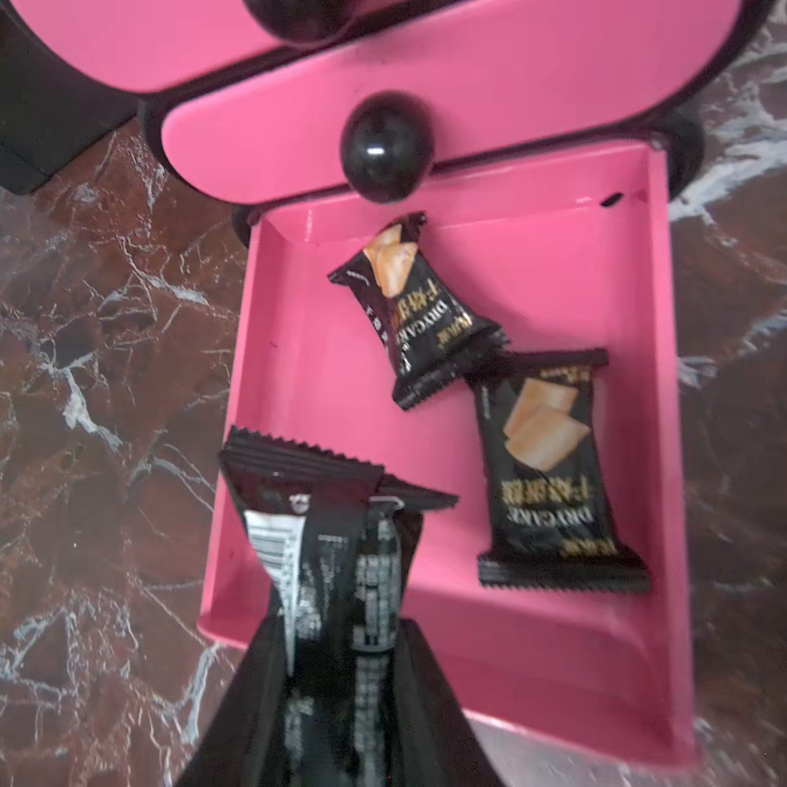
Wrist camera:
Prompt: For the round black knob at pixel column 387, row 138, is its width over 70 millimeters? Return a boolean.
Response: false

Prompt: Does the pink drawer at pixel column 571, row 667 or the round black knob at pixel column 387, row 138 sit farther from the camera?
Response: the pink drawer

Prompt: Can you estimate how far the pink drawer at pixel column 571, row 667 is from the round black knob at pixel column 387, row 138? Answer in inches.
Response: about 7.0 inches

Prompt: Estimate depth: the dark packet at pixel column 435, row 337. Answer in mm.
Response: about 185 millimeters

